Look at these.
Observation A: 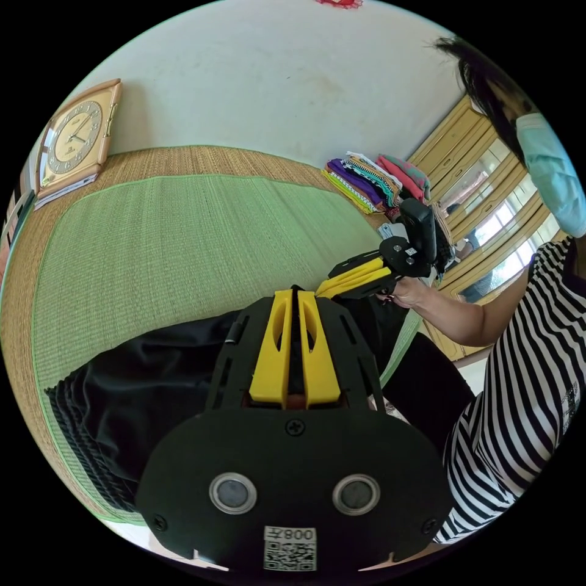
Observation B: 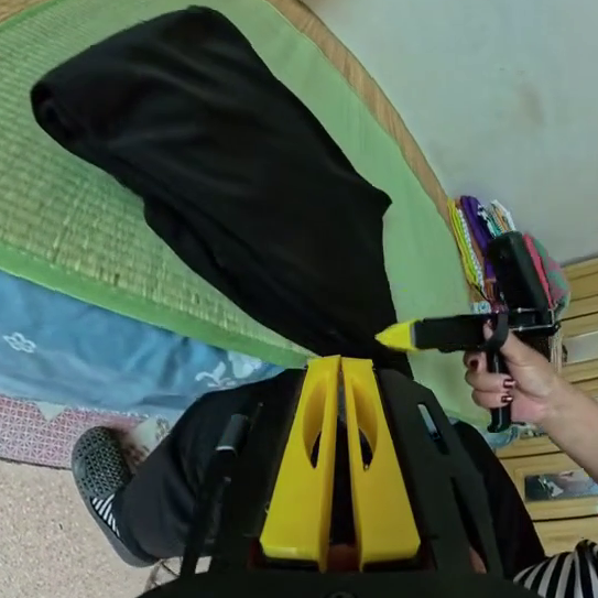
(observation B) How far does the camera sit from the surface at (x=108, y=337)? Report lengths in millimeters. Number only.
244
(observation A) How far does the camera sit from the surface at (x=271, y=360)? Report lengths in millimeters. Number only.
75
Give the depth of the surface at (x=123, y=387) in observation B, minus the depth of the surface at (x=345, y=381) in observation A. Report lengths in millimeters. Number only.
237
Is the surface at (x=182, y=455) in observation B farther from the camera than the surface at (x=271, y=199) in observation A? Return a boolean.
False
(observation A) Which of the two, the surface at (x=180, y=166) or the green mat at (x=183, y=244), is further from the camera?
surface at (x=180, y=166)
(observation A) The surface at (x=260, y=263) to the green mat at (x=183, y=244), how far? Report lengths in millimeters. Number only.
189
